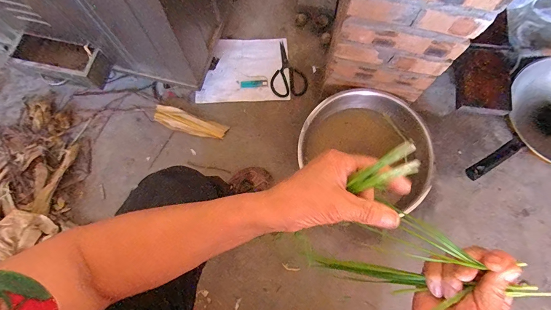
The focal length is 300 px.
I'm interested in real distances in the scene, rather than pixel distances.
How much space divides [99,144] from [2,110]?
277mm

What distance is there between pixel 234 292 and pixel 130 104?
57.3 centimetres

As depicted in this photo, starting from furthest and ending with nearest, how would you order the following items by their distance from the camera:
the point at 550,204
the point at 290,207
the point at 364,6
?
the point at 550,204
the point at 364,6
the point at 290,207

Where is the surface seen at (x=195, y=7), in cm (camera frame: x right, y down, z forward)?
(-18.0, -33.1, 67.7)

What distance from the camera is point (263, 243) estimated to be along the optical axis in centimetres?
75.0

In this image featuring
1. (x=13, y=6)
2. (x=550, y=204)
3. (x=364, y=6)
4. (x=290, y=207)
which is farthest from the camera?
(x=550, y=204)

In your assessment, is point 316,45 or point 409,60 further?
point 316,45

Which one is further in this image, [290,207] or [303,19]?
[303,19]

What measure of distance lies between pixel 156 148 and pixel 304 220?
652 millimetres

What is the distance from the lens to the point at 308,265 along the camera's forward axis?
2.479 feet

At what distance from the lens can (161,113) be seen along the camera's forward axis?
799 millimetres

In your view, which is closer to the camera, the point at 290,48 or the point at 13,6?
the point at 13,6

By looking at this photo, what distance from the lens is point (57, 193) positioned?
29.33 inches

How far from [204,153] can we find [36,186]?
416mm

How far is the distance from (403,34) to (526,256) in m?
0.647

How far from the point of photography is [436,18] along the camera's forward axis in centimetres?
51.9

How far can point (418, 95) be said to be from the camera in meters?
0.740

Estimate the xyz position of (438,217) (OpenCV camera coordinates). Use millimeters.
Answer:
(426, 165, 789)

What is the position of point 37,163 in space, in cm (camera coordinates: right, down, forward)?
(-61.0, 2.2, 77.3)

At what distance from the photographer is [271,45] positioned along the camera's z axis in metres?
0.889

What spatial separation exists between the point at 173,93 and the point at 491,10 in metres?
0.712

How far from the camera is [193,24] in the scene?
68.1 cm

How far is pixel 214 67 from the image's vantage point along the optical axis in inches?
34.09
